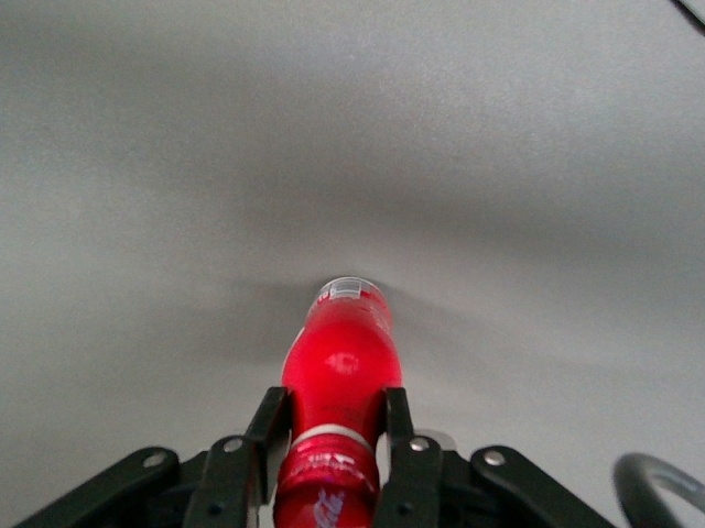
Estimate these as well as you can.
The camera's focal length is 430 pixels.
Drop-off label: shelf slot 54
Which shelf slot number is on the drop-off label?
54
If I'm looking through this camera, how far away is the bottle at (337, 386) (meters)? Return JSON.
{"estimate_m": 0.140}
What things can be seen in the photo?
A red bottle, black gripper fingers and a dark cable
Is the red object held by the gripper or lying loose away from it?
It is between the gripper's fingers
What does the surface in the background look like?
A plain, smooth grey surface
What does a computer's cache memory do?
It keeps recently or often used data close at hand so the computer can get to it faster.
